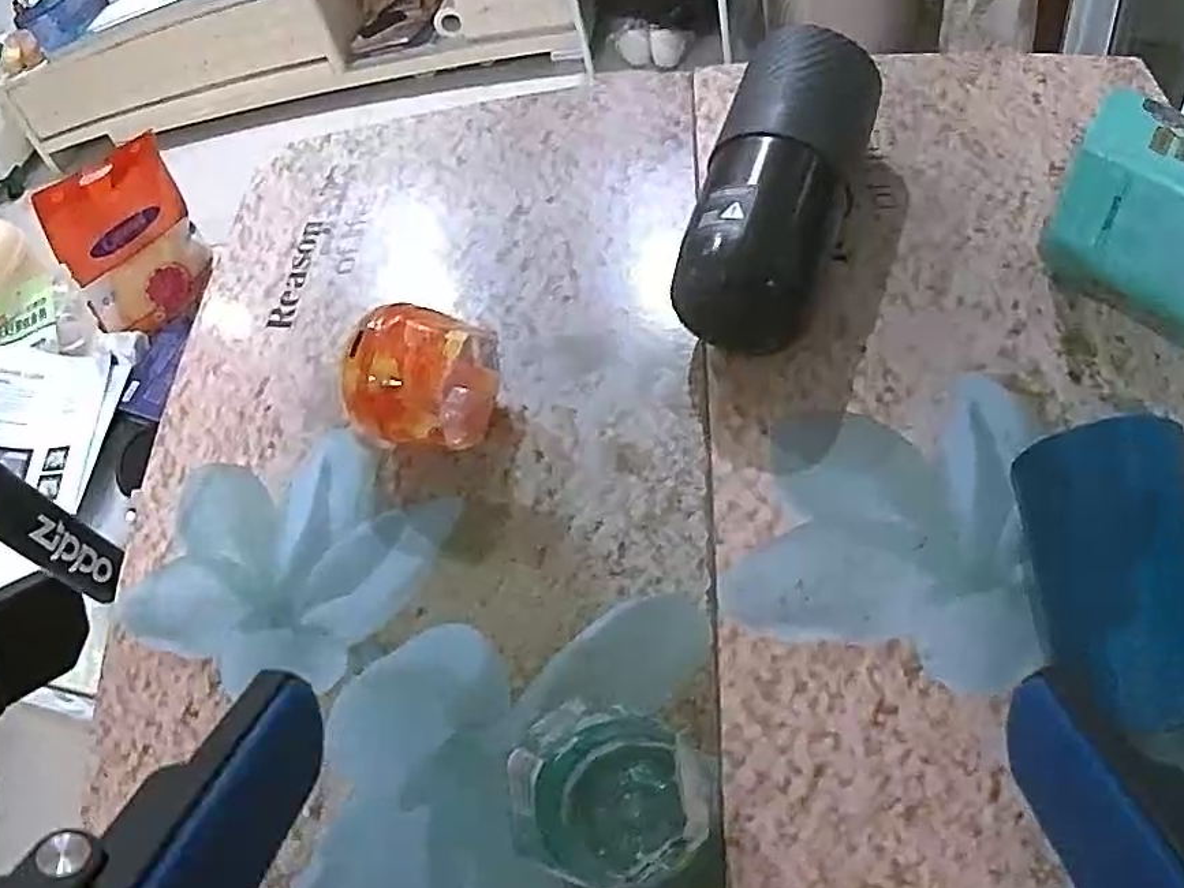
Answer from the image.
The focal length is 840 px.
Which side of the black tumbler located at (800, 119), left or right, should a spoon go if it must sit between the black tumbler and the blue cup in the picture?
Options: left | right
right
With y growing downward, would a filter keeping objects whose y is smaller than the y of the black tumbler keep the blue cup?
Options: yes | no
no
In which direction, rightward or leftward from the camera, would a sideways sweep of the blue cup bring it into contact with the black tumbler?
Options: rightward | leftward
leftward
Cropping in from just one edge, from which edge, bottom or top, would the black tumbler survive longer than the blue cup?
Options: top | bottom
bottom
